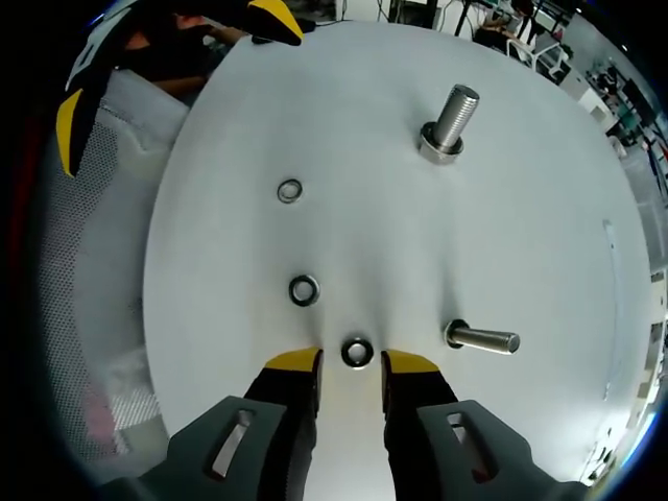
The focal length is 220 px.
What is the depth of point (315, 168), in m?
0.151
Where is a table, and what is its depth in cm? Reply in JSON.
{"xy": [262, 125], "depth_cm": 16.5}
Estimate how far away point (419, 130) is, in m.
0.160
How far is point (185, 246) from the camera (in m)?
0.140
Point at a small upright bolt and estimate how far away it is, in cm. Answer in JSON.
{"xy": [482, 336], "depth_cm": 8.5}
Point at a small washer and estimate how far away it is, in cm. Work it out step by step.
Location: (357, 352)
Endpoints: (341, 353), (373, 353)
Size in the image = 373 − 341 = 32 px
Real size ≈ 1.8 cm
Distance from the camera = focal length × real size / size in the image = 220 × 1.8 / 32 = 12.4 cm
